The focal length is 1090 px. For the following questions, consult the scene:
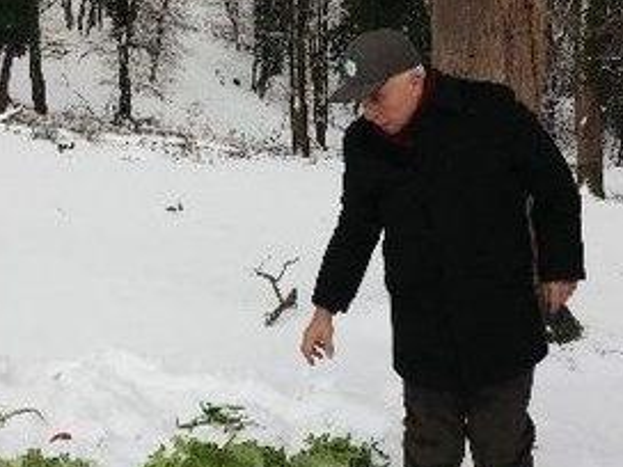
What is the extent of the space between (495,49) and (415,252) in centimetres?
286

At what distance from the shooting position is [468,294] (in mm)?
4028

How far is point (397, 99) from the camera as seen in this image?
389 cm

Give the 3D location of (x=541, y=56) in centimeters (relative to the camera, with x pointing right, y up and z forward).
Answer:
(141, 109, 673)

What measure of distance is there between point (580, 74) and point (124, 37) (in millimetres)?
18321

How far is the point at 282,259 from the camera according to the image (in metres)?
11.2

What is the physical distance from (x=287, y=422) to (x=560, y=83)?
29205mm

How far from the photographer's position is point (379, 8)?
25.2 m

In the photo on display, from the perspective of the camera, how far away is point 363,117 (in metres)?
4.06

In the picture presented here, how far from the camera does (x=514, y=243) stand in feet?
13.3

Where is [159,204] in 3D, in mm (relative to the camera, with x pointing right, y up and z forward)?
(-1811, 341, 12928)

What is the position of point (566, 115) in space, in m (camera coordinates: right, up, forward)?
(10.64, 4.93, 46.00)

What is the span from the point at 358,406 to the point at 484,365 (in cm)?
208

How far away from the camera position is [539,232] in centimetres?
416

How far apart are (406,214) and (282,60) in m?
41.1

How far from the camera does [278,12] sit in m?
38.5

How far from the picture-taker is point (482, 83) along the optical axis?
406cm
